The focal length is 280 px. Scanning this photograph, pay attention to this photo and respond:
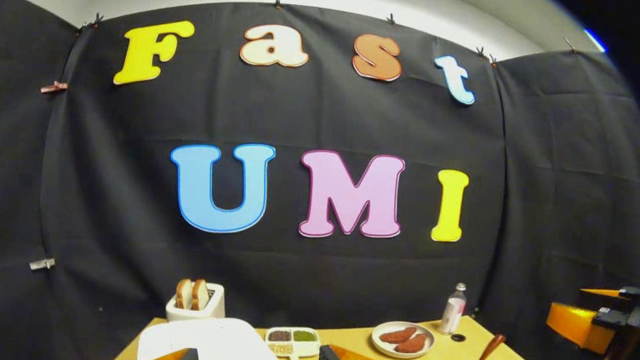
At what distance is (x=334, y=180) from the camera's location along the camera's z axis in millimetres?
865

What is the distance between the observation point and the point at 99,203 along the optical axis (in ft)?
2.240

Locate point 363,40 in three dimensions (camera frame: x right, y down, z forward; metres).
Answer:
(0.206, -0.616, 0.923)

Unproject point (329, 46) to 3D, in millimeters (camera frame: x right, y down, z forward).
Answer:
(69, -558, 893)

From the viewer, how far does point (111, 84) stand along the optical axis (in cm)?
74.4

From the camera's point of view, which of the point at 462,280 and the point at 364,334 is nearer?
the point at 364,334

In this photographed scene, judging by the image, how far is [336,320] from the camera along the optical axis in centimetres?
81.6

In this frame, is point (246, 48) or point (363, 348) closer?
point (363, 348)

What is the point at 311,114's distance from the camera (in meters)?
0.862

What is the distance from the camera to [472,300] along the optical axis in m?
0.833

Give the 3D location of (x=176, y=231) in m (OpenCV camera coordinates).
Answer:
(-0.456, 0.178, 0.768)

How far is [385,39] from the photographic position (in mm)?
940

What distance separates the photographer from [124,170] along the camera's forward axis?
0.731 meters

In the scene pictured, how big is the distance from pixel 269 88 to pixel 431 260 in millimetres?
857

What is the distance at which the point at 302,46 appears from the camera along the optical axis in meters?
0.880

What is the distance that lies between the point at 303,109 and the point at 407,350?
0.886m

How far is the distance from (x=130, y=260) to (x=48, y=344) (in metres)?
0.524

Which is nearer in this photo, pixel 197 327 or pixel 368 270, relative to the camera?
pixel 197 327

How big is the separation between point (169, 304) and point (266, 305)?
34.6 centimetres

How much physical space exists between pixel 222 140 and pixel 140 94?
380mm

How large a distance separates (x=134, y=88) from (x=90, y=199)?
48.7 cm
